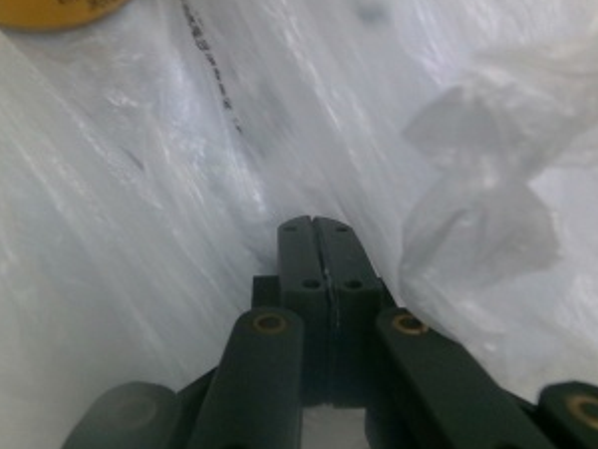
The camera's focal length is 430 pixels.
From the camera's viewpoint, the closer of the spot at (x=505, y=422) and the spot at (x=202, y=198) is the spot at (x=505, y=422).
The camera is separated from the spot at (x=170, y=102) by ten centimetres.
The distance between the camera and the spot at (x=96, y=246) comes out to nine centimetres.
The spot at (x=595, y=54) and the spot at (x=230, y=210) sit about thirteen centimetres from each other.
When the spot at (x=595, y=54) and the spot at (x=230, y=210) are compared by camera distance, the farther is the spot at (x=595, y=54).
